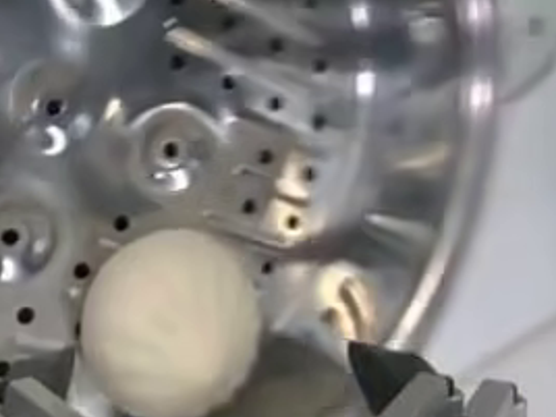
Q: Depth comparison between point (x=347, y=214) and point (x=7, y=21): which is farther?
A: point (x=347, y=214)
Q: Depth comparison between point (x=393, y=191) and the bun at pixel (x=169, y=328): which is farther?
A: point (x=393, y=191)
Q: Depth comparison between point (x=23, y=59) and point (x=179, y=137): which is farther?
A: point (x=179, y=137)
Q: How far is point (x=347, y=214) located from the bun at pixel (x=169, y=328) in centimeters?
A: 10.2
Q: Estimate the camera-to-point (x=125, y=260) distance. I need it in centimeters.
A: 24.8
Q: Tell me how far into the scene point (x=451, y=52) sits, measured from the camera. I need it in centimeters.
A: 26.5
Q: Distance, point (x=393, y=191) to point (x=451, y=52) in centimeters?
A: 6.0
